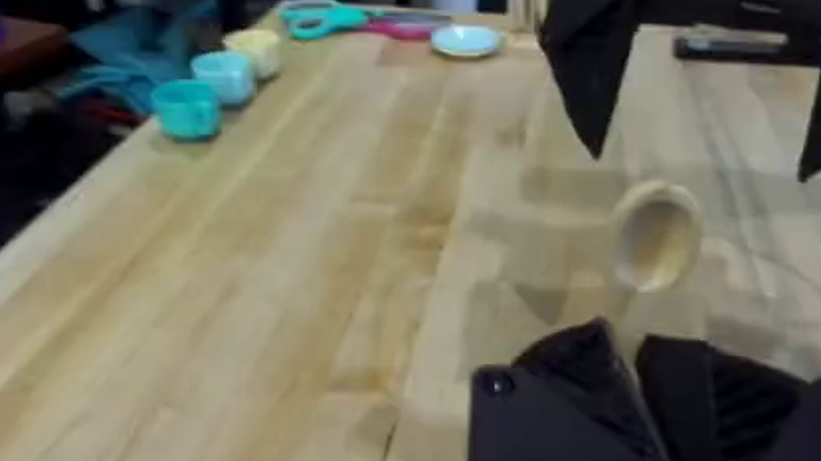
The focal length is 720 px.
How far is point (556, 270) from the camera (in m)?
0.514
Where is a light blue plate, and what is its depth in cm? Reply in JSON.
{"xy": [465, 40], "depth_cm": 83.8}
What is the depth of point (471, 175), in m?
0.620
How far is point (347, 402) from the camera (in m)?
0.410
